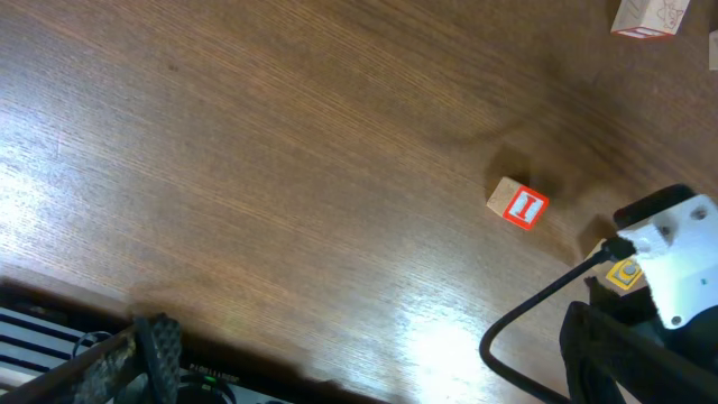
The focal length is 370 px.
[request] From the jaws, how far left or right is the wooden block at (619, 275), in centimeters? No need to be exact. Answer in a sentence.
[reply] I need to move sideways to line up with the wooden block at (619, 275), and the move is 23 cm to the right.
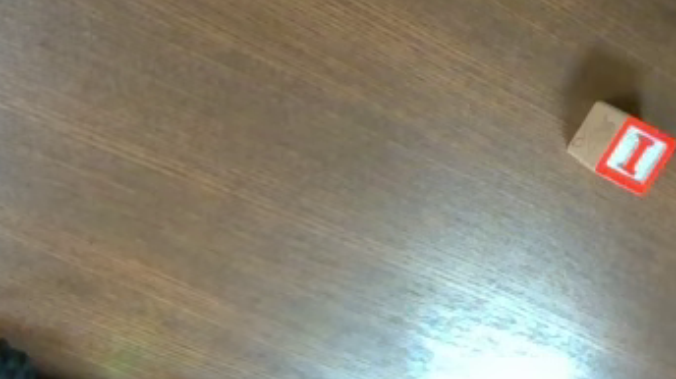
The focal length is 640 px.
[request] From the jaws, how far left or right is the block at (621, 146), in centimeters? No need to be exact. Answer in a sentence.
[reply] I need to move sideways to line up with the block at (621, 146), and the move is 13 cm to the right.
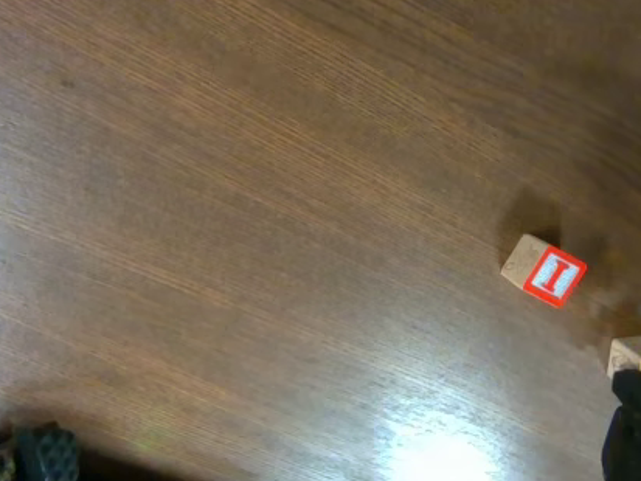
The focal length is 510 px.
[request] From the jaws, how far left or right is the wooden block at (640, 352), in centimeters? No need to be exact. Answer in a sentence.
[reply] I need to move sideways to line up with the wooden block at (640, 352), and the move is 21 cm to the right.
